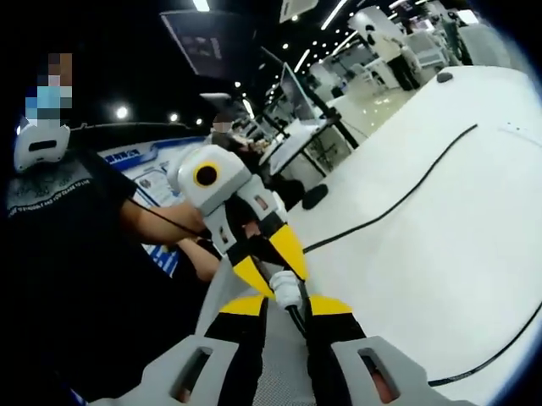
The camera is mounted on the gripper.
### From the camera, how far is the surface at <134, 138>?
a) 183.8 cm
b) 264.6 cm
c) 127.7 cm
a

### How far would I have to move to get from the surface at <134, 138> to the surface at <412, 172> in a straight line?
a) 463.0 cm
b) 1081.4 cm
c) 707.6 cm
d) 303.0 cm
d

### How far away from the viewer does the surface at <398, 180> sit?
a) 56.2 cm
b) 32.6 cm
b

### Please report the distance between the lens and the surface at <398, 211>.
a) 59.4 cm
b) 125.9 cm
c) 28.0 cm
c

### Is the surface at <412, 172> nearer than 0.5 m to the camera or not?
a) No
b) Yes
b

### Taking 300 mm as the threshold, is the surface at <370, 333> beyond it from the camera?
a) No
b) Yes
a

